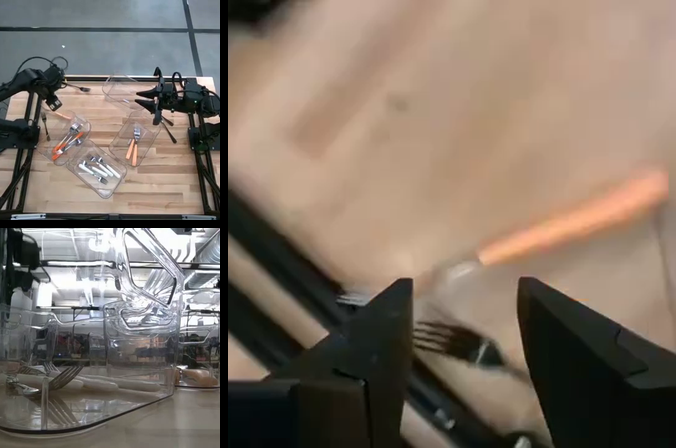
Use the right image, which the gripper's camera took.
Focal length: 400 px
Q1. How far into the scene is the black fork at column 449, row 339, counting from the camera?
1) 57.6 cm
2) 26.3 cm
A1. 2

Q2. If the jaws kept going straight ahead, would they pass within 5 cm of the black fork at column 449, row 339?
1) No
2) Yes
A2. 1

